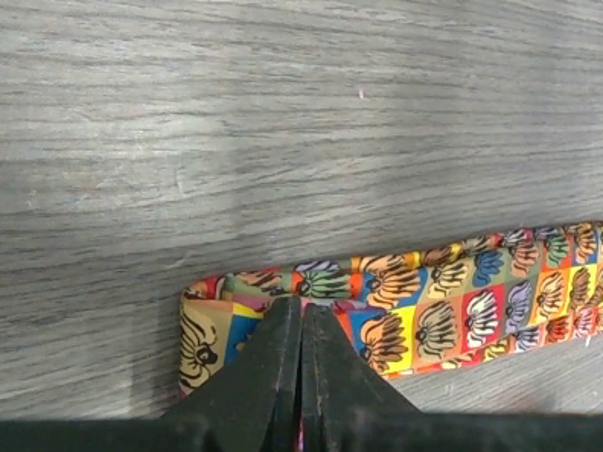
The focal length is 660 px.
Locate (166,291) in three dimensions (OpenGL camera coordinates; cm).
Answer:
(-2.9, -1.4, -14.4)

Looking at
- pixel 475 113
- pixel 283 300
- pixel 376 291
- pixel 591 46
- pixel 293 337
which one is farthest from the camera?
pixel 591 46

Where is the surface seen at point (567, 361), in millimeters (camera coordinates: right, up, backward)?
(117, -60, -286)

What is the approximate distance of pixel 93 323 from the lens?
13.4cm

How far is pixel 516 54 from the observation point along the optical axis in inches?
8.20

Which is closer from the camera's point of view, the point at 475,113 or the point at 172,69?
the point at 172,69

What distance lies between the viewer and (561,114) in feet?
0.77

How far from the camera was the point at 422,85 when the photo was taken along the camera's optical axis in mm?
182

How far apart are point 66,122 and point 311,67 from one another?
60 millimetres

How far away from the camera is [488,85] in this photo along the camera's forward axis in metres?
0.20

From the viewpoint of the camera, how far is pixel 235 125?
0.15 metres

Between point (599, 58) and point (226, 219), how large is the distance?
0.17 meters

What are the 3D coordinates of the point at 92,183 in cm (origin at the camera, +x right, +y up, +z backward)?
(-4.0, 0.8, -12.7)

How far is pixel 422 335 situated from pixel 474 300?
0.082ft

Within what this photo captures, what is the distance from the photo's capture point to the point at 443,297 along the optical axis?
19.6 centimetres

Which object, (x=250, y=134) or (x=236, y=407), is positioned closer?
(x=236, y=407)

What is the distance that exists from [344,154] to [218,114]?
4.0 centimetres

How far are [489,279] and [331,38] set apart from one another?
0.10m

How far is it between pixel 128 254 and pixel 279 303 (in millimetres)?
33

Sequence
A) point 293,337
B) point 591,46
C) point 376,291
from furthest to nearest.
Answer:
1. point 591,46
2. point 376,291
3. point 293,337

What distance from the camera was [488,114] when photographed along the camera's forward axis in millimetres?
206

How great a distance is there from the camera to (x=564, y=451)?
1.29 inches

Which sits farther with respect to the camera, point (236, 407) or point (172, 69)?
point (172, 69)
